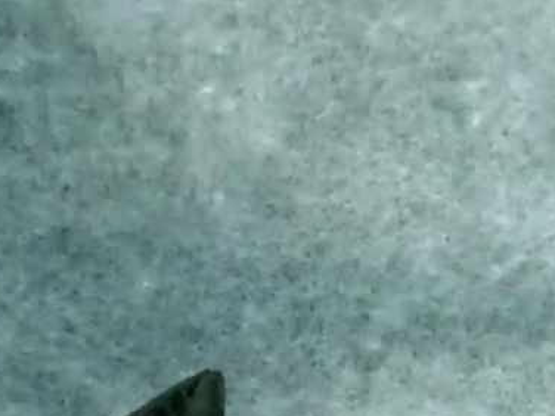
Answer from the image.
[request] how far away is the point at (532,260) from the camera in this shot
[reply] Looks like 14.1 cm.
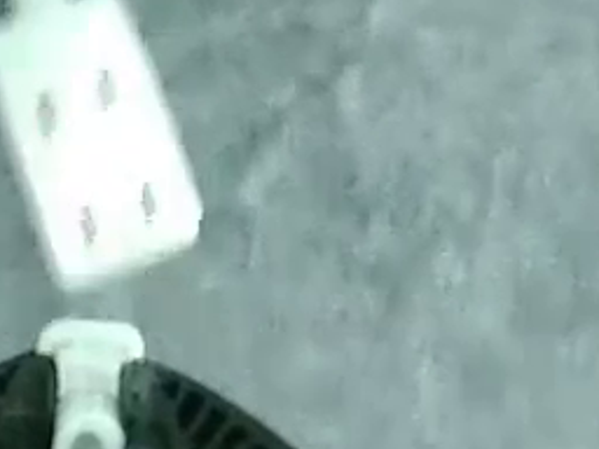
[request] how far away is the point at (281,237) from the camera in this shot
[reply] Looks like 21.7 cm.
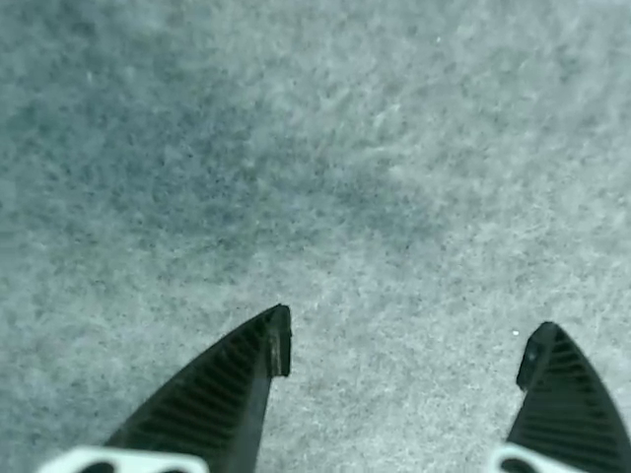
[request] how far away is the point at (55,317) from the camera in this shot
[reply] Looks like 15.1 cm.
